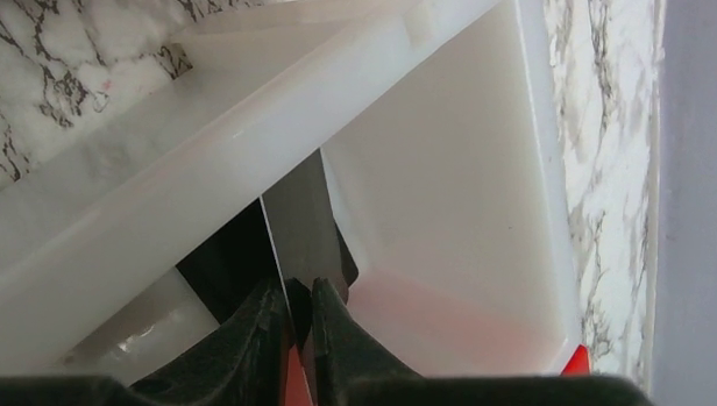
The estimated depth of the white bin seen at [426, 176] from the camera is 143 mm.
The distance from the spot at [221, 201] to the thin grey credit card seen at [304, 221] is 90 mm.
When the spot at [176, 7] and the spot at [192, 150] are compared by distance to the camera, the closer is the spot at [192, 150].
